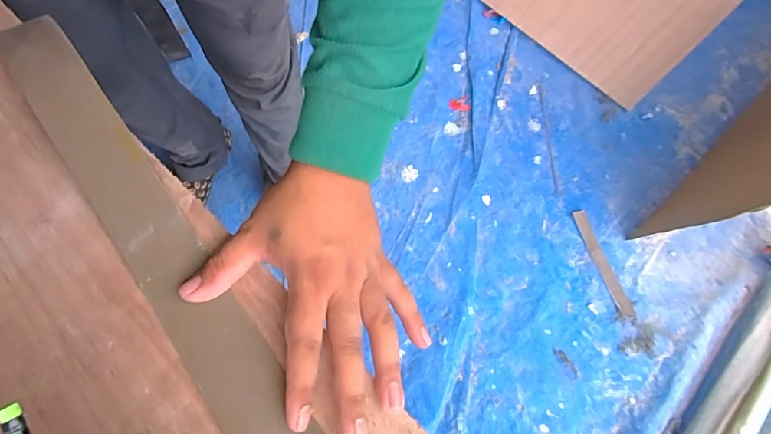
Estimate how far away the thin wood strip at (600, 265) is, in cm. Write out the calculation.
Endpoints: (575, 211), (631, 320)
True span ≈ 26.3 cm
Span in pixels = √((631 − 575)² + (320 − 211)²) = 123 px
Focal length ≈ 460 px
Depth = focal length × true span ÷ span in pixels = 460 × 26.3 ÷ 123 = 98.4 cm
